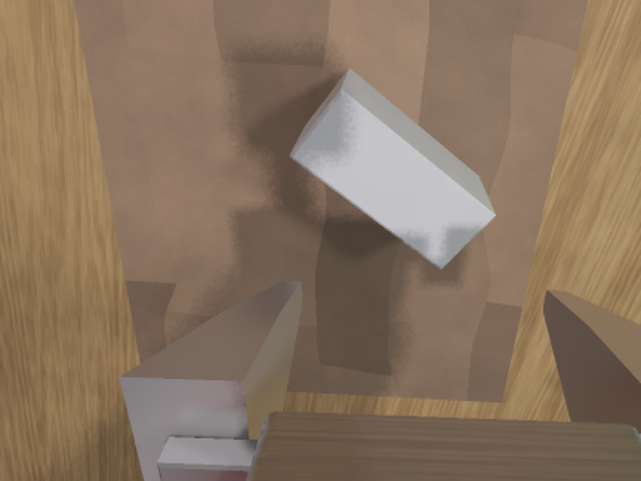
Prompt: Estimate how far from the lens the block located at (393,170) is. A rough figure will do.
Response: approx. 23 cm

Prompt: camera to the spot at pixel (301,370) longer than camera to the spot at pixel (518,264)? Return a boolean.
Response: true

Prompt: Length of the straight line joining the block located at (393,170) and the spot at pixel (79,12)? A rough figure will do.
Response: approx. 17 cm

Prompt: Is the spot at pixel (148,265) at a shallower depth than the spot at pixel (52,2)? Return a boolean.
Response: false

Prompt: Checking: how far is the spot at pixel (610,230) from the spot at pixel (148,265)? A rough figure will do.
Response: approx. 27 cm

